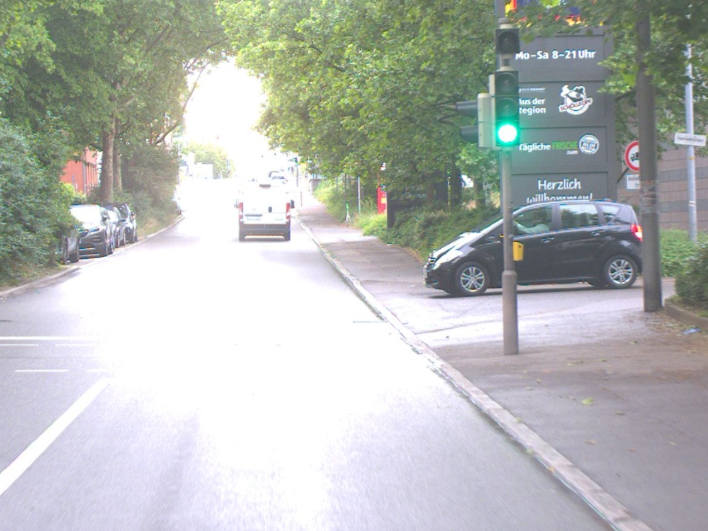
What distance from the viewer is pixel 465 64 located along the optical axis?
44588 millimetres

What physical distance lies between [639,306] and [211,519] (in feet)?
66.4

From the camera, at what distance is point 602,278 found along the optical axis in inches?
1447

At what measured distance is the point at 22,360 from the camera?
22.4m

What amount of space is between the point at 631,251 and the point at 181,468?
2430 cm

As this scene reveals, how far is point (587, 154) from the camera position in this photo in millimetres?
43804

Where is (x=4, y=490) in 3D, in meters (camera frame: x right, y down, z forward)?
(-1.95, 1.25, 11.99)

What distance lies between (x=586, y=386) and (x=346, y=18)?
35.2 m

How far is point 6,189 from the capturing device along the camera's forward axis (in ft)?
123

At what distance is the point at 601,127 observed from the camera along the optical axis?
43781 millimetres

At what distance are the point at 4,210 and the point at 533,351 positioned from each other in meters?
16.2

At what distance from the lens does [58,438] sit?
583 inches

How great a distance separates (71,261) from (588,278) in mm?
19116

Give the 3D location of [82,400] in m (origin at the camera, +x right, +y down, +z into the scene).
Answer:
(-2.21, 1.10, 17.55)

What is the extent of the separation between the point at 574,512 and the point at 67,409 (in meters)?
6.52

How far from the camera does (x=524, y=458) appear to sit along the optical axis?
1401 centimetres

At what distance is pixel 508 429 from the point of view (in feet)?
51.8

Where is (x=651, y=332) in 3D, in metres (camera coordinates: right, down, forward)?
(3.50, 0.79, 25.54)
